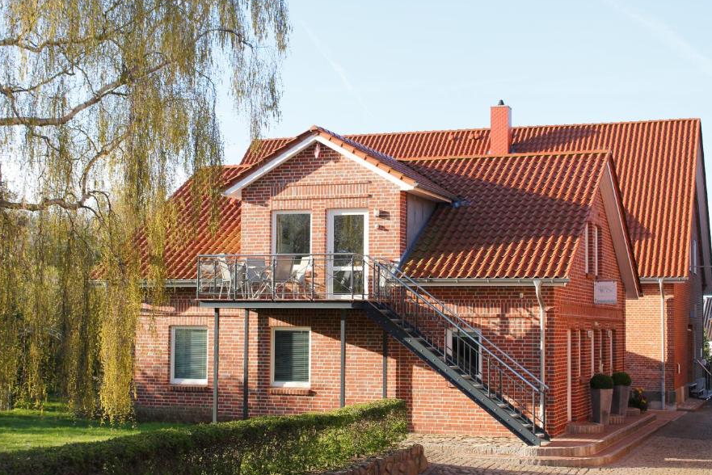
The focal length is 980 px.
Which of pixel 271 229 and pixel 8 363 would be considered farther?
pixel 271 229

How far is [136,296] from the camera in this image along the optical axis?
502 inches

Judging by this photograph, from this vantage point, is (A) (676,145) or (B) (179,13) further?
(A) (676,145)

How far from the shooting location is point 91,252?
1189 cm

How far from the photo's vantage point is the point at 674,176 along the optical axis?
31.7 m

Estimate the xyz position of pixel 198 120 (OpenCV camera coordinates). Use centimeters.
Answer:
(-199, -147, 1242)

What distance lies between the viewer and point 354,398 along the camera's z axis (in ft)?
67.7

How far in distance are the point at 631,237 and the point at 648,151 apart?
449 cm

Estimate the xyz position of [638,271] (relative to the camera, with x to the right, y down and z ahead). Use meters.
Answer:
(7.78, 0.95, 27.18)

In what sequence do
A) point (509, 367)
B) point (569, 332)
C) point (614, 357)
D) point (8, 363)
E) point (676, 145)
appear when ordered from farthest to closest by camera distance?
point (676, 145) > point (614, 357) > point (569, 332) > point (509, 367) > point (8, 363)

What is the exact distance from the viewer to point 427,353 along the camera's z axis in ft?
60.0

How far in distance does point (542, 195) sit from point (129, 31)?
12.2m

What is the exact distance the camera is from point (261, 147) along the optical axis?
15.0m

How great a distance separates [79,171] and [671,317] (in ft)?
72.1

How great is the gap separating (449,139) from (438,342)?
53.2 feet

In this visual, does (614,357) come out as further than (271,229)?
Yes

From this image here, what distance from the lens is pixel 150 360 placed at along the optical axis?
22.6 meters

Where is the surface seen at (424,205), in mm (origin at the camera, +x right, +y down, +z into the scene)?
(1533, -712, 21968)

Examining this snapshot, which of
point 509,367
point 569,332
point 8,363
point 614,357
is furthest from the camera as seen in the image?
point 614,357

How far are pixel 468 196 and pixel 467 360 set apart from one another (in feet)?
13.9

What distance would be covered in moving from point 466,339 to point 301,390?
377 cm

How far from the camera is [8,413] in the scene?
22.9 metres

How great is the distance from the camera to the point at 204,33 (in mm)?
12746
